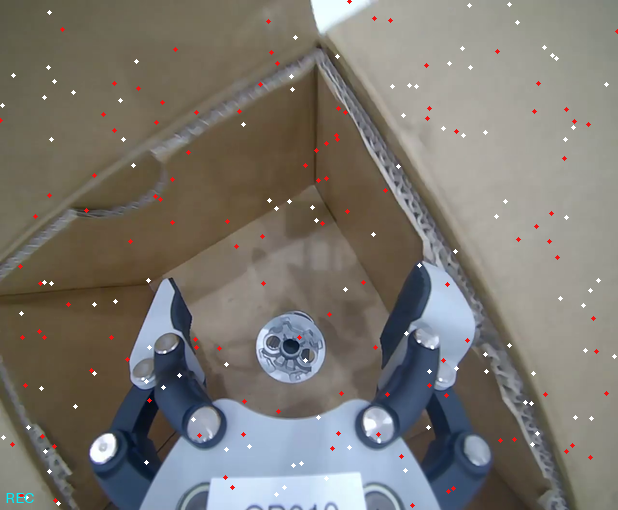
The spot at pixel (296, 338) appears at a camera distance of 19.9cm.
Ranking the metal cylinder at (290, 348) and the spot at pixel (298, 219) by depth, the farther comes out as the spot at pixel (298, 219).
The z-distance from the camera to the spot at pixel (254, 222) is 25.7cm.
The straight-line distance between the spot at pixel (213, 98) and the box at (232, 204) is 9.9cm.
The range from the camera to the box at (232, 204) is 19.4cm.
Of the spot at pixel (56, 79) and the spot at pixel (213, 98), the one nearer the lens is the spot at pixel (56, 79).
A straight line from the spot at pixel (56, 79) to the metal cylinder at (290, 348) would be 20.5cm long.
